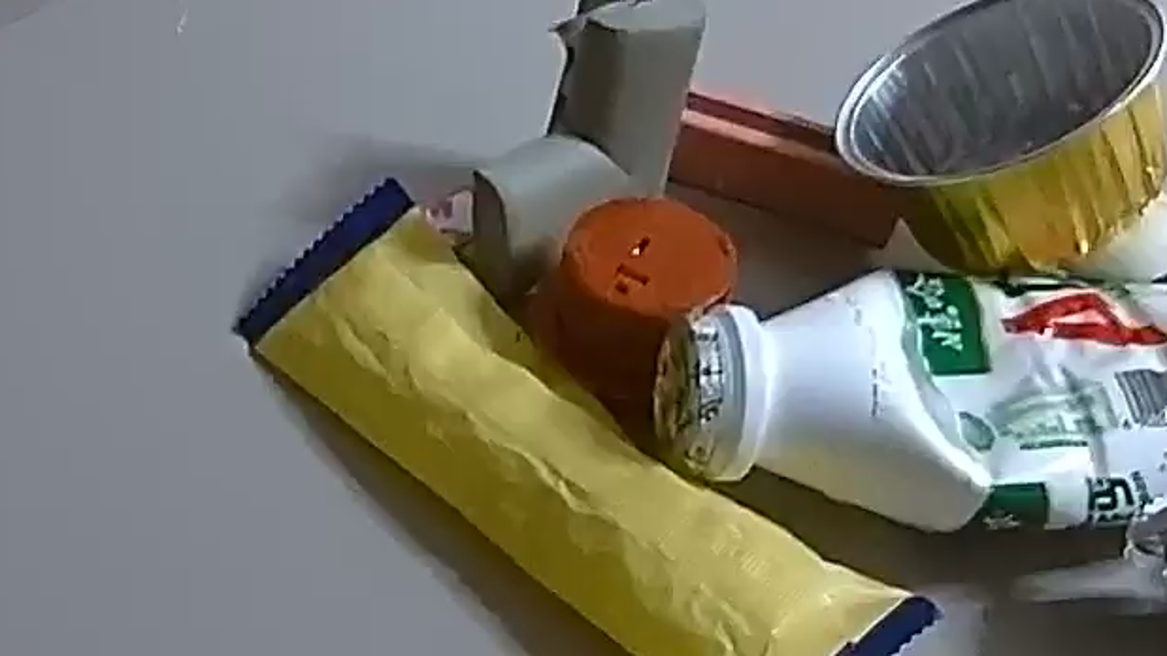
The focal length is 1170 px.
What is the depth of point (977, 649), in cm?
21.2
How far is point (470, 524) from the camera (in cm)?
22.2
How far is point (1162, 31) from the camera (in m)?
0.22
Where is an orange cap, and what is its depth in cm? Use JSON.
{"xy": [641, 264], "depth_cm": 22.9}
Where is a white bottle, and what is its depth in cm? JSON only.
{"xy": [934, 400], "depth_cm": 21.4}
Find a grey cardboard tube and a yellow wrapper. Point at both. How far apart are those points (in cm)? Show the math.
Grey cardboard tube: at (630, 44), depth ≈ 24.9 cm
Yellow wrapper: at (379, 325), depth ≈ 23.3 cm
Offset across the image ≈ 8.1 cm
Depth offset = 24.9 − 23.3 = 1.6 cm
Distance = √(offset across the image² + depth offset²) = √(8.1² + 1.6²) = 8.3 cm
